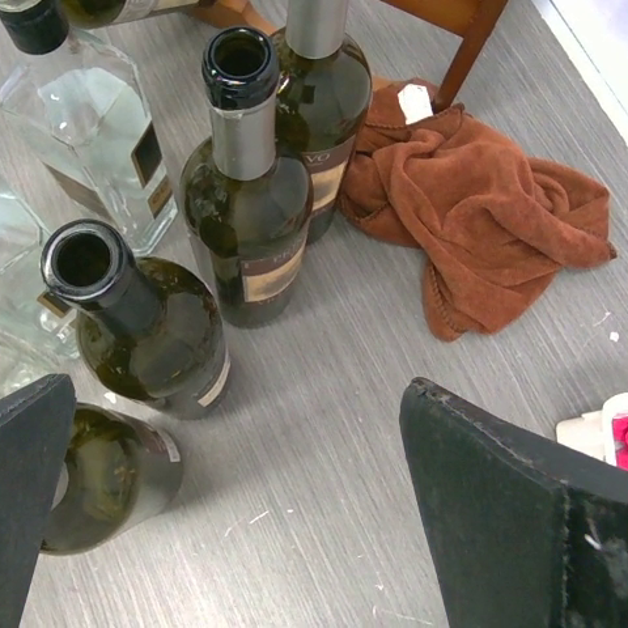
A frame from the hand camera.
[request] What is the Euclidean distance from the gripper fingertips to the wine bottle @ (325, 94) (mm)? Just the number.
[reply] 213
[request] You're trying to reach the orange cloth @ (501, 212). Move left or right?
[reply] right
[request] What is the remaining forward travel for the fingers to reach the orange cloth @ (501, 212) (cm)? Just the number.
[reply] 25.8
